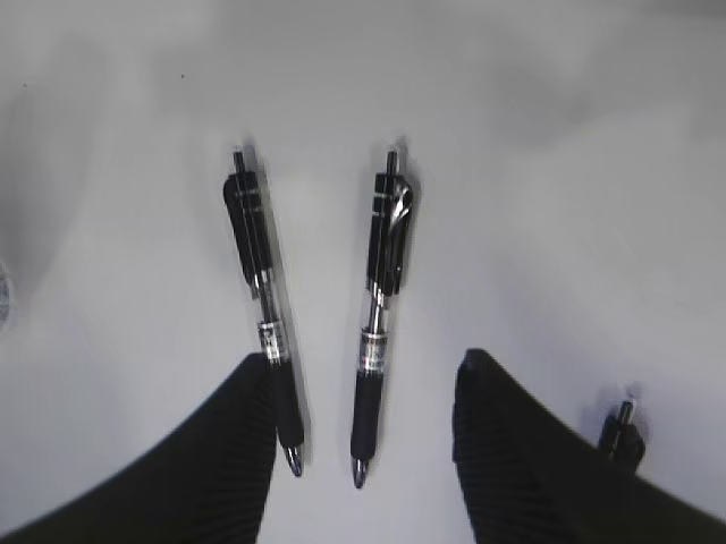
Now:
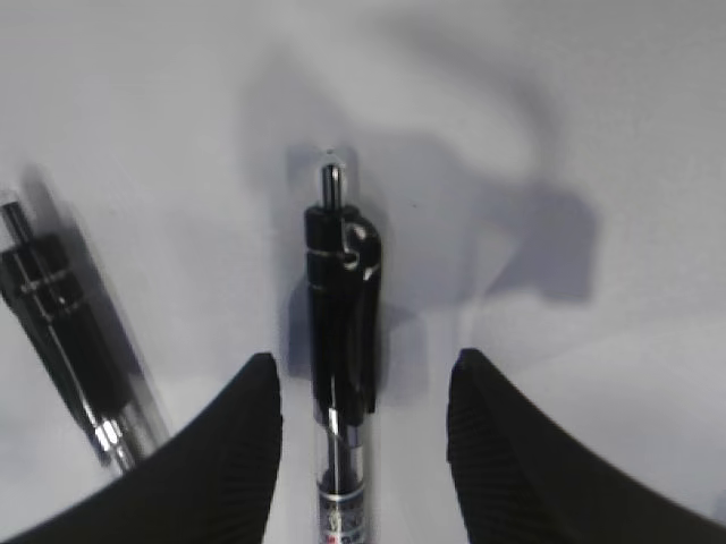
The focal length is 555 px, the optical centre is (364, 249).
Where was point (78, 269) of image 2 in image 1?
[261, 191]
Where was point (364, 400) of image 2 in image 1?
[393, 283]
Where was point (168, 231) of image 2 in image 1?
[308, 178]
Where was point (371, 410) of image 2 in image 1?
[396, 291]
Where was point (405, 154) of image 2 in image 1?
[432, 151]
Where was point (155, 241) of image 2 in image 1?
[301, 182]
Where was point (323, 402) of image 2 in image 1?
[371, 278]
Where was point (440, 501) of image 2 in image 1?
[430, 357]
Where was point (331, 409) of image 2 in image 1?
[374, 282]
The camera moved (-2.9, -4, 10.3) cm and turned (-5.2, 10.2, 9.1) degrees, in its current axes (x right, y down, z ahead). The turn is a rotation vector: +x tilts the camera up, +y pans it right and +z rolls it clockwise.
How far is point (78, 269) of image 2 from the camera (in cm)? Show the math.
Same point in image 1: (261, 191)
Lens distortion: small
With the camera's turn undone = (261, 191) rotated by (5.2, -10.2, -9.1) degrees = (140, 162)
Disparity in y = 162 − 269 = -107 px
Pixels from centre = 162 − 249 = -87 px
Depth = (focal length × move down − pixels from centre × move ahead) / disparity = (555 × (-4) − (-87) × 10.3) / (-107) = (-2220 − (-896.1)) / (-107) = -1323.9 / (-107) = 12.4 cm
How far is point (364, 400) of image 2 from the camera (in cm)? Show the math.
Same point in image 1: (393, 283)
Lens distortion: small
With the camera's turn undone = (393, 283) rotated by (5.2, -10.2, -9.1) degrees = (295, 236)
Disparity in y = 236 − 400 = -164 px
Pixels from centre = 236 − 249 = -13 px
Depth = (focal length × move down − pixels from centre × move ahead) / disparity = (555 × (-4) − (-13) × 10.3) / (-164) = (-2220 − (-133.9)) / (-164) = -2086.1 / (-164) = 12.7 cm
